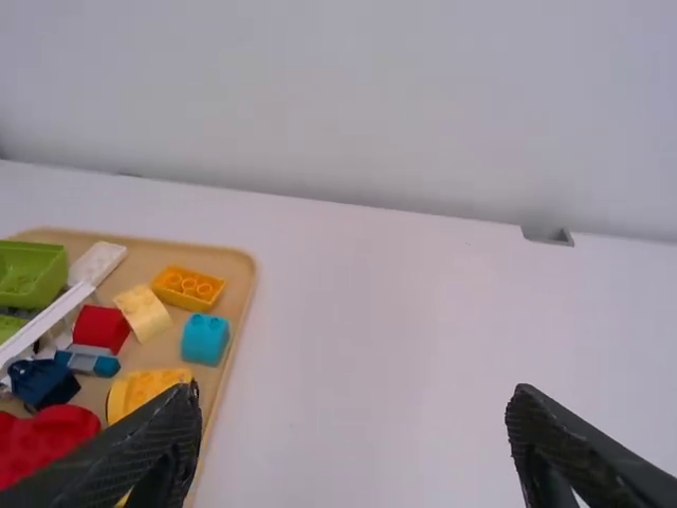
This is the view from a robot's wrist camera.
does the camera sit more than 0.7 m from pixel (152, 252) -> no
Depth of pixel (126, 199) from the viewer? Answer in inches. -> Looks like 20.3 in.
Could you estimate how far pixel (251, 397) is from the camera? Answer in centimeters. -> 34.2 cm, roughly.
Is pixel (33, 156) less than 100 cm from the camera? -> yes
